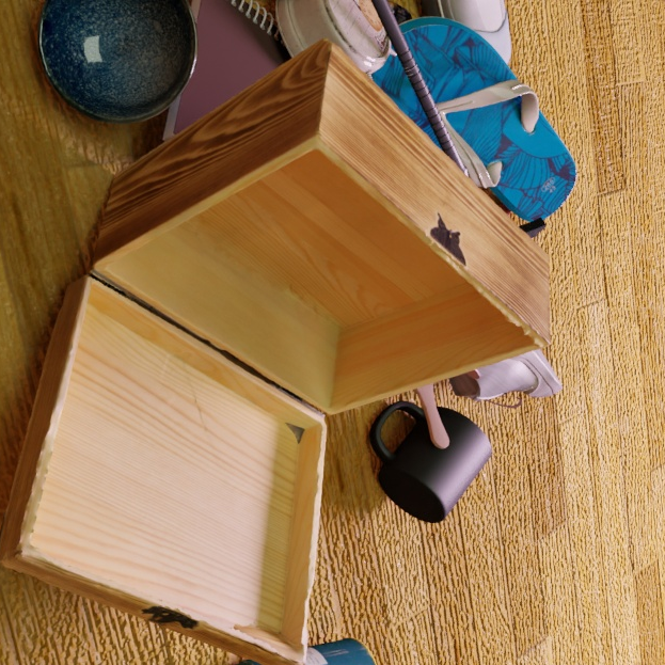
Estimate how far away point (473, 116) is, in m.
0.933
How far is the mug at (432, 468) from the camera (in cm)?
96.7
